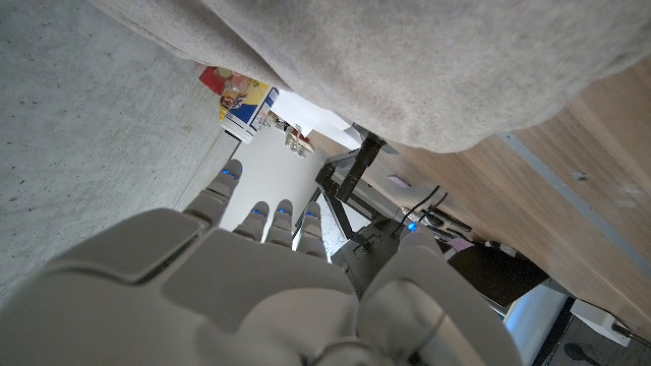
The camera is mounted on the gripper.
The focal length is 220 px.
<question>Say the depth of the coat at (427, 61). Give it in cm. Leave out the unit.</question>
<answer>13.7</answer>
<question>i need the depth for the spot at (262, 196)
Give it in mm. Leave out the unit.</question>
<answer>2130</answer>
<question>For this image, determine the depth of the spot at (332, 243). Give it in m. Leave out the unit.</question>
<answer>1.962</answer>
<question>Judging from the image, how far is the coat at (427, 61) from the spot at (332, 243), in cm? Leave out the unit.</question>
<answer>189.7</answer>
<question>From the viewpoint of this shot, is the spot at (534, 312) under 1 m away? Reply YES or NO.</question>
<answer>NO</answer>
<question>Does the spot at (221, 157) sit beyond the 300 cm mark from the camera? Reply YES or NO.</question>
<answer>NO</answer>
